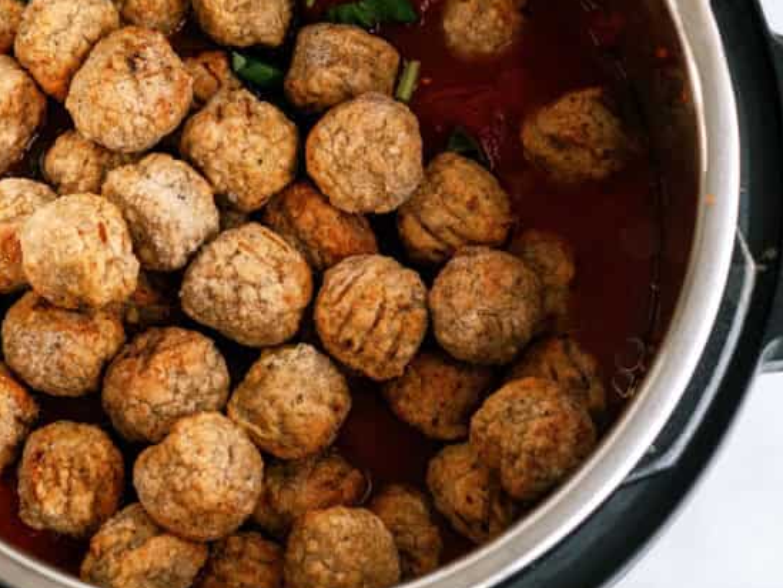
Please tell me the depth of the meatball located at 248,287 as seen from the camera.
Around 643 mm

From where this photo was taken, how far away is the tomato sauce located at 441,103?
Around 677 mm

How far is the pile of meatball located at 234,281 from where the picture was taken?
Around 644 mm

